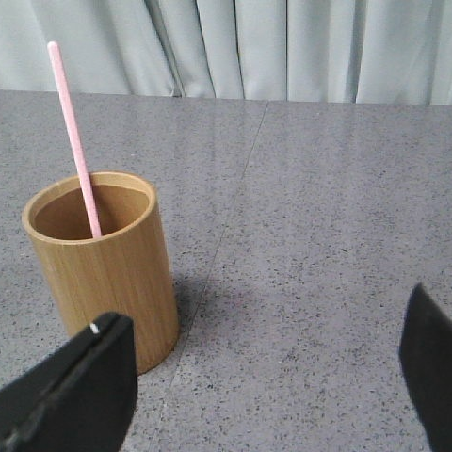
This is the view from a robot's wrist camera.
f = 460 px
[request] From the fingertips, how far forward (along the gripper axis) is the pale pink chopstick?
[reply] 22 centimeters
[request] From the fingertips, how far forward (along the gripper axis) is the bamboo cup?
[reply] 16 centimeters
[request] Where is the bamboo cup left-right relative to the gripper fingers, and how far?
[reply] left: 9 centimeters
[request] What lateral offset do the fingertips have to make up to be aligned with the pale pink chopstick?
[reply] left: 14 centimeters
